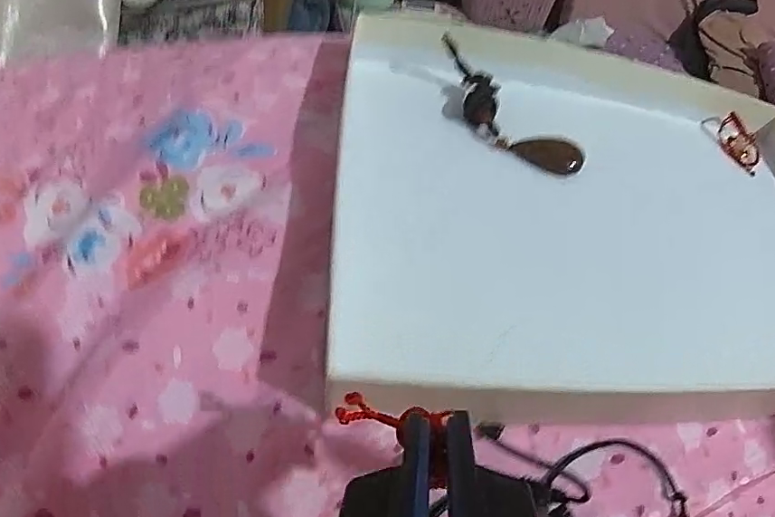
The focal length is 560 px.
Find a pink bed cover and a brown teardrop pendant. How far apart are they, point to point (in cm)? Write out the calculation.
Pink bed cover: pixel (37, 355), depth ≈ 16.8 cm
Brown teardrop pendant: pixel (554, 155), depth ≈ 29.1 cm
Offset across the image ≈ 23.3 cm
Depth offset = 29.1 − 16.8 = 12.3 cm
Straight-line distance = √(offset across the image² + depth offset²) = √(23.3² + 12.3²) = 26.3 cm
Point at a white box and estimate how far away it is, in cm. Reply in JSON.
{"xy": [660, 285], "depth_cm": 26.3}
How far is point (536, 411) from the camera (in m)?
0.193
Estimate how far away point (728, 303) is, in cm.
26.6
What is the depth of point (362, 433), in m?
0.190
